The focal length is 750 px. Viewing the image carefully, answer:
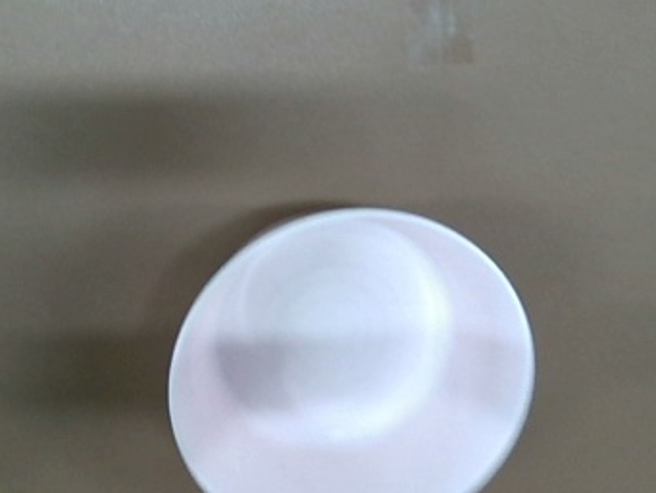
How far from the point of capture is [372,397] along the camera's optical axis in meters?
0.289

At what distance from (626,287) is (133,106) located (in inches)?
7.76

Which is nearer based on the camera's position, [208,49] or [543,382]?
[208,49]

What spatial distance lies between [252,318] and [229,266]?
0.031 m

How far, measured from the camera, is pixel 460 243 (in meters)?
0.247

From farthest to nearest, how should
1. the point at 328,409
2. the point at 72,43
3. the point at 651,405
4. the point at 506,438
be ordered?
the point at 651,405, the point at 328,409, the point at 506,438, the point at 72,43

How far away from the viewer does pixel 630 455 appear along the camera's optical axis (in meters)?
0.321

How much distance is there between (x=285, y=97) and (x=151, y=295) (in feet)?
0.277

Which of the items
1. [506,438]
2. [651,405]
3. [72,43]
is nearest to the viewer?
[72,43]

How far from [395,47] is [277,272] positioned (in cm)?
8.8

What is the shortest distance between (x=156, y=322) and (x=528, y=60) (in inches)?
6.31

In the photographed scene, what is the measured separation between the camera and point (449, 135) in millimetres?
267

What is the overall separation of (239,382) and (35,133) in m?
0.115

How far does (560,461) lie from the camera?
0.315 metres

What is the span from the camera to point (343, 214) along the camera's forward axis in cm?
24.9

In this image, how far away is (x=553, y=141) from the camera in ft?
0.901

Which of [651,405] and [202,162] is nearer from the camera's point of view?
[202,162]

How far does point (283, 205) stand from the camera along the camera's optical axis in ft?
0.862

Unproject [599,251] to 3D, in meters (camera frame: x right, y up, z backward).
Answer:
(0.102, -0.002, -0.291)

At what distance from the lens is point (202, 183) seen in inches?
10.04

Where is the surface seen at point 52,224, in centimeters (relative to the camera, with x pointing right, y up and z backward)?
(-9.5, 0.8, -24.9)

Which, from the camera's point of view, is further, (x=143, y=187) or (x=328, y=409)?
(x=328, y=409)

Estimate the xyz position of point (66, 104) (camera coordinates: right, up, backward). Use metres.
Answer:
(-0.086, 0.047, -0.239)
